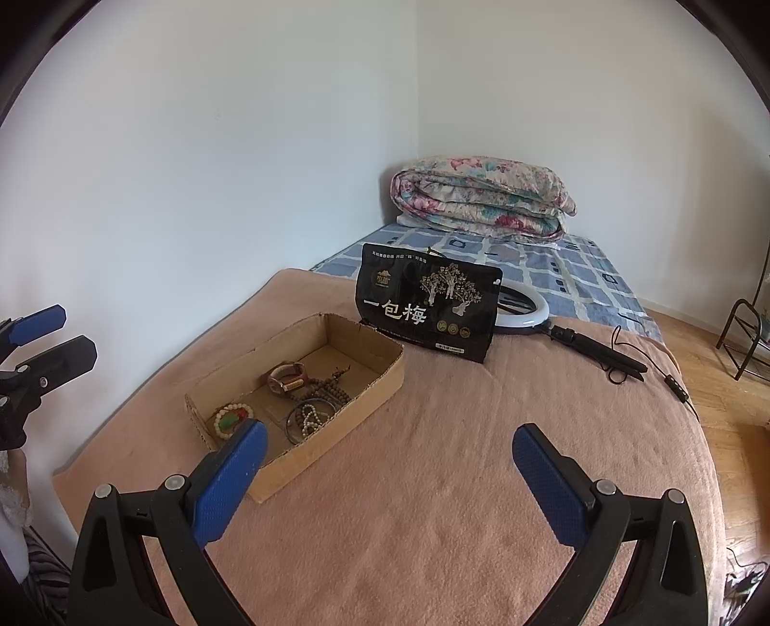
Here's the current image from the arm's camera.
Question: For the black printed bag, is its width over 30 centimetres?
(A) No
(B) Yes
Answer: A

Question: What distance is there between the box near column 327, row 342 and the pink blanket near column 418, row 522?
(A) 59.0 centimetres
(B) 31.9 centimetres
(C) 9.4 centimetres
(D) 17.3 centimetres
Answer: B

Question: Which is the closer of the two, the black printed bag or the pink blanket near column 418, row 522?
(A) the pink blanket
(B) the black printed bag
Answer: A

